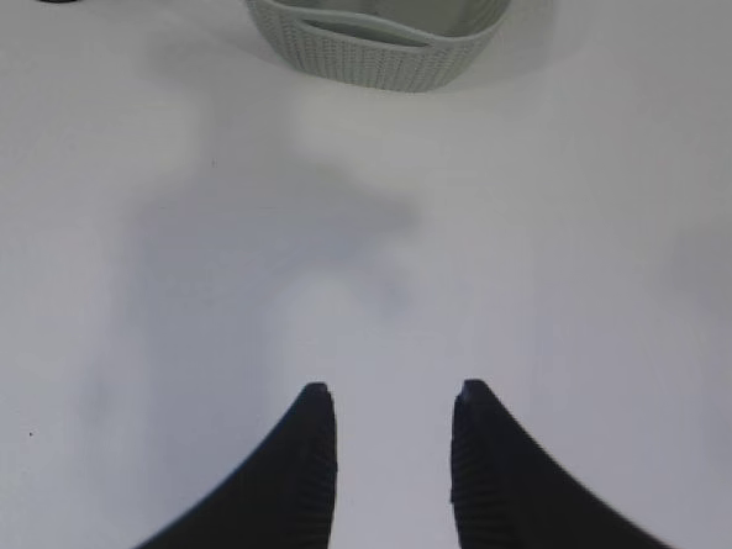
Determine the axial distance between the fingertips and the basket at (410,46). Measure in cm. About 25cm along the axis.
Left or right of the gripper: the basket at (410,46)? Going by the photo, right.
